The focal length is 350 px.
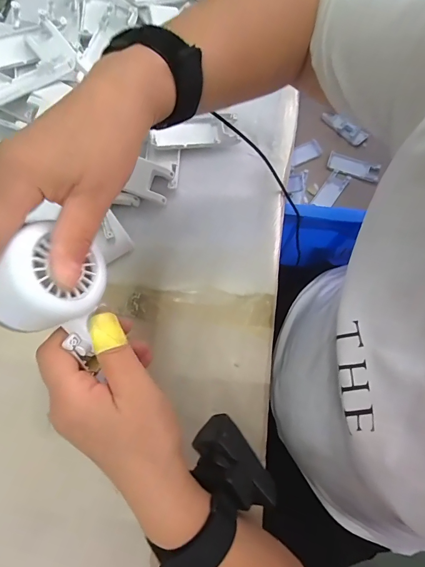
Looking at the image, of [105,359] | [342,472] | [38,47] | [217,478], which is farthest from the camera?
[38,47]

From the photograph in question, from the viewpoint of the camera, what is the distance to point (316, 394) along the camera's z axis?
0.40 meters

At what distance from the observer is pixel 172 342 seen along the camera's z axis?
1.154 feet

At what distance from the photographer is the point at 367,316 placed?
28.2 centimetres

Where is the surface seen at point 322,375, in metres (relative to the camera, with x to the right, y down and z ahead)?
(0.124, 0.103, 0.396)

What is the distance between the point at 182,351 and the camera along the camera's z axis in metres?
0.35

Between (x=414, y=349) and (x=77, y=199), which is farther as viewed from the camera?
(x=414, y=349)

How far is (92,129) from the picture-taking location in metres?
0.19

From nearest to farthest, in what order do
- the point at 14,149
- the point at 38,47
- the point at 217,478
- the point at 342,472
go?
the point at 14,149 < the point at 217,478 < the point at 342,472 < the point at 38,47

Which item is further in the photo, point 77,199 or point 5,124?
point 5,124

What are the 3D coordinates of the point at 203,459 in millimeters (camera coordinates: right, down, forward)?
(-7, 127, 254)

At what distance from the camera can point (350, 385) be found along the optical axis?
284mm

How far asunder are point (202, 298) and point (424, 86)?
0.25 m

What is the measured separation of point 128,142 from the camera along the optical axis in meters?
0.20

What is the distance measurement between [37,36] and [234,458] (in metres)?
0.50

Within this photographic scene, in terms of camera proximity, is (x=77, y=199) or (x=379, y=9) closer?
(x=77, y=199)

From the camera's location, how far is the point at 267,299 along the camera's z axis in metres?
0.37

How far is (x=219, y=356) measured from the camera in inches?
13.79

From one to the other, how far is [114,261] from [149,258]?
0.04 m

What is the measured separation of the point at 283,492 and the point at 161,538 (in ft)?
0.91

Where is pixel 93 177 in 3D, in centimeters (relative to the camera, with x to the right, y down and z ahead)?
(-6.5, -5.8, 19.2)

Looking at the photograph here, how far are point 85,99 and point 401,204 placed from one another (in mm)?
211

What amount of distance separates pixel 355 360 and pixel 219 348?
5.03 inches
